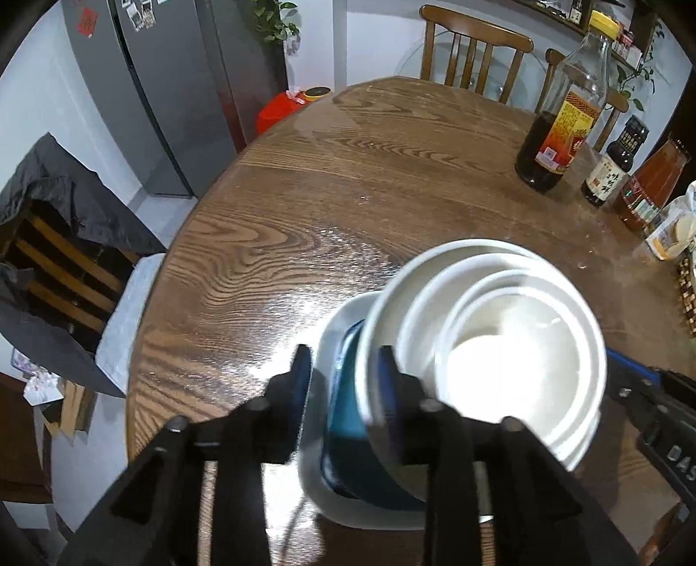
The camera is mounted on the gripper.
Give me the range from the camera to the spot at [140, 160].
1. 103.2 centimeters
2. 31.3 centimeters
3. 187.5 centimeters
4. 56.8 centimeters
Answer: 1.
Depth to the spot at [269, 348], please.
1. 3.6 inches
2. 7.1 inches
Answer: 2.
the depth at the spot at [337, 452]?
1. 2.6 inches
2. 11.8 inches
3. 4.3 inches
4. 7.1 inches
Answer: 3.
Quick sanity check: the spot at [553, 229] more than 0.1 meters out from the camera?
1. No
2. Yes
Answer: 2.
